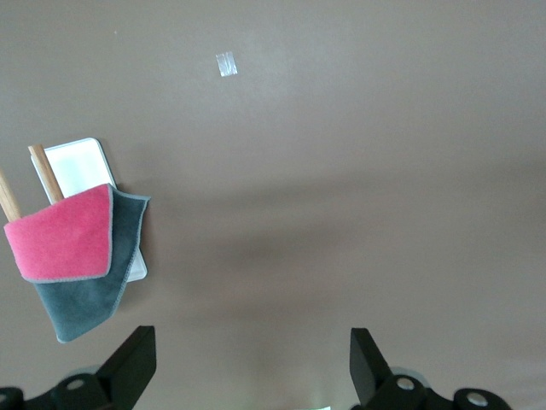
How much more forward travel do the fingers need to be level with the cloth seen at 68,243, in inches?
Approximately 10.7 in
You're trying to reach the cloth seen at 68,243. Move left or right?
Left
